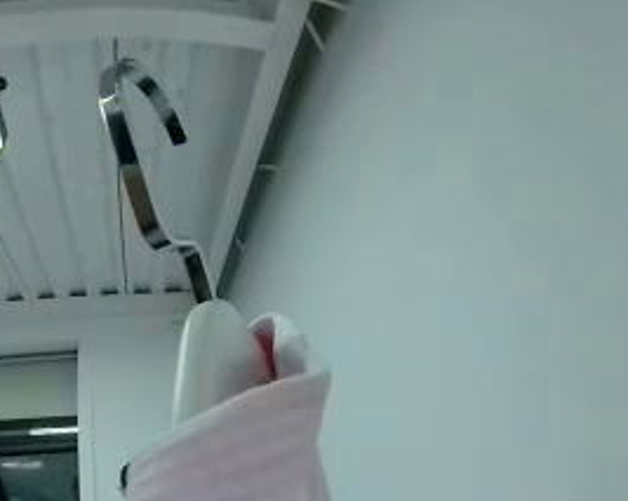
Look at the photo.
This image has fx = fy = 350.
Query: How much farther into the scene does point <59, 316> lie than point <245, 92>? Roughly is fine. Tell me briefly.
Result: by 42 centimeters
Query: Less than 410 centimeters from the camera: is that where point <55, 335> is?
Result: yes
Query: Please identify which of point <76, 372> and point <299, 309> is nearest the camera. Tell me briefly.
Result: Point <299, 309> is in front.
Query: Judging from the image, how far is point <31, 306> from point <76, 372>? Roughly is fine. Tell me briefly.
Result: About 58 centimeters.
Query: Which is the closer of the two, point <288, 408> or point <31, 306>? Tell me briefly.
Result: I'd say point <288, 408>.
Query: Measure how far point <59, 316> and point <288, 408> are from each other. Roughly is fine. Tell me briefly.
Result: Approximately 260 centimeters.
Query: Could you tell me how far apart point <55, 335> and point <299, 309> really are? Roughly is fine. Tell me briefly.
Result: About 173 centimeters.
